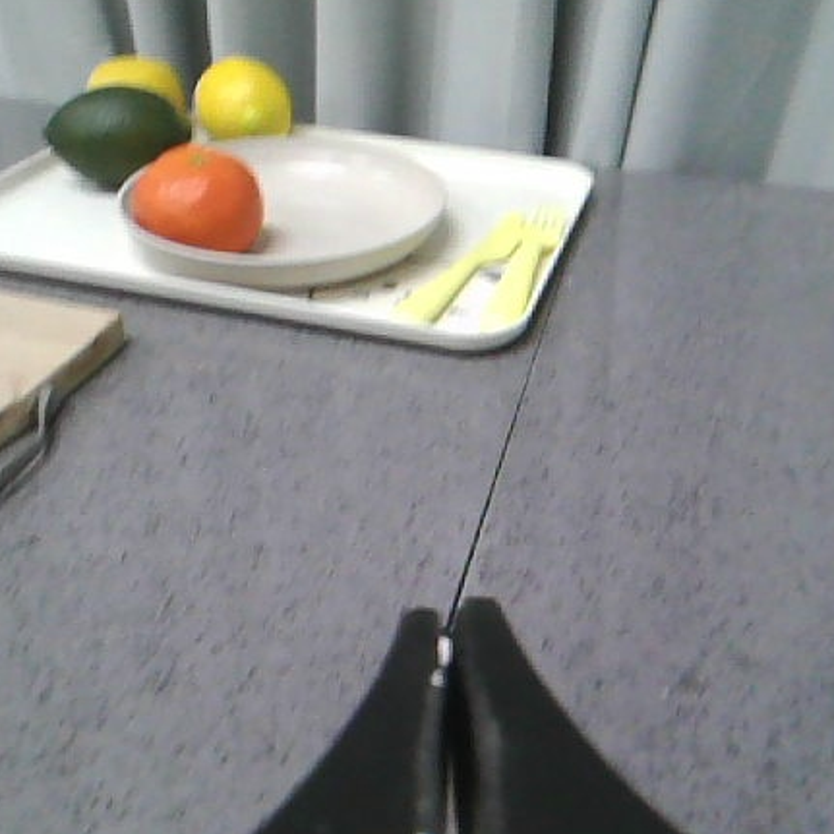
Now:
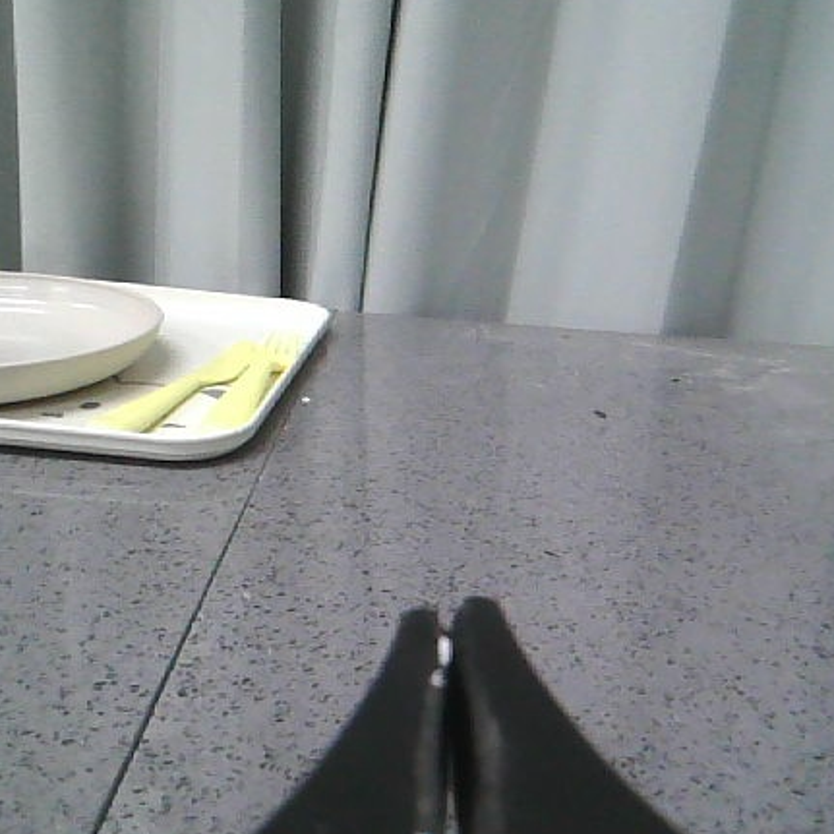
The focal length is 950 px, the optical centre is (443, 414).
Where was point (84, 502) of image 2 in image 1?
[393, 388]
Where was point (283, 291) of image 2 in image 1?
[548, 136]
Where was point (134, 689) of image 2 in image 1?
[446, 572]
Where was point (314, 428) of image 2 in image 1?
[578, 315]
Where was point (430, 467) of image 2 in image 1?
[682, 366]
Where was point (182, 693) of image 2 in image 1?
[481, 579]
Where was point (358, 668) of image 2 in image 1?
[613, 573]
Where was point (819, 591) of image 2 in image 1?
out of view
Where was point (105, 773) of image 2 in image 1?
hidden
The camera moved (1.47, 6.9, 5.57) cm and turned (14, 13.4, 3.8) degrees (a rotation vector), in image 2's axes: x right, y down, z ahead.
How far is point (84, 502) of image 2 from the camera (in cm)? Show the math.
Same point in image 1: (393, 388)
Lens distortion: small
Corrected for the turn = (393, 388) rotated by (-14, -13.4, -3.8) degrees = (164, 640)
Disparity in y = 640 - 502 = 138 px
Pixels from centre = 640 - 414 = 226 px
Depth = (focal length * move down - pixels from centre * move ahead) / disparity = (950 * 6.9 - 226 * 5.57) / 138 = (6555 - 1258.82) / 138 = 5296.18 / 138 = 38.4 cm
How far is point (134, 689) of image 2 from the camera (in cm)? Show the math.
Same point in image 1: (446, 572)
Lens distortion: small
Corrected for the turn = (446, 572) rotated by (-14, -13.4, -3.8) degrees = (230, 842)
Disparity in y = 842 - 689 = 153 px
Pixels from centre = 842 - 414 = 428 px
Depth = (focal length * move down - pixels from centre * move ahead) / disparity = (950 * 6.9 - 428 * 5.57) / 153 = (6555 - 2383.96) / 153 = 4171.04 / 153 = 27.3 cm
